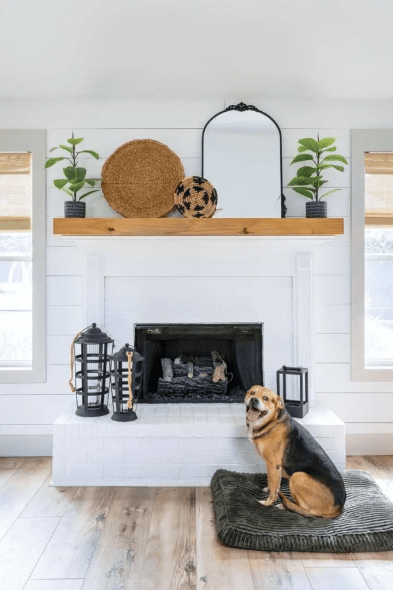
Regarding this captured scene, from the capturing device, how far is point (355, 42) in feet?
9.12

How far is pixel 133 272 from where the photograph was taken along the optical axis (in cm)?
344

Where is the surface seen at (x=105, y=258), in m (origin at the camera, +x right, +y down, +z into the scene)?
(-0.60, -0.24, 3.42)

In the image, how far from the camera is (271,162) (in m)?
3.48

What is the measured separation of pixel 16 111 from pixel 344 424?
292 cm

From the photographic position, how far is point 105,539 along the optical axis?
2.37 metres

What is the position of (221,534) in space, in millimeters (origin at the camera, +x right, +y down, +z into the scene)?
(111, 1074, 2348)

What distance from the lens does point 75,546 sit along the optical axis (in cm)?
232

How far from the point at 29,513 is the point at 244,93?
2.82 metres

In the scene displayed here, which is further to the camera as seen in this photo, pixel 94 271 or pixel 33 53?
pixel 94 271

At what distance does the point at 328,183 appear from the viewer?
11.6ft

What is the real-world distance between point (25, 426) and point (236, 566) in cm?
195

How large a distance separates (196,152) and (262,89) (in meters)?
0.58

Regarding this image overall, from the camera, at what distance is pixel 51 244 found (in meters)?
3.55

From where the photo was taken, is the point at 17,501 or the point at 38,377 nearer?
the point at 17,501

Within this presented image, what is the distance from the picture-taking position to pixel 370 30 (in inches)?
104

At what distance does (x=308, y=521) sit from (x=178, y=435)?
88cm

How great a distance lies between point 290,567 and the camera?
2.15 m

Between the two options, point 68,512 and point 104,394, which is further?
point 104,394

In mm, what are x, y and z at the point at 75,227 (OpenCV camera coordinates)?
(-729, -408, 3162)

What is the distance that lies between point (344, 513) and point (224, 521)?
0.60 metres
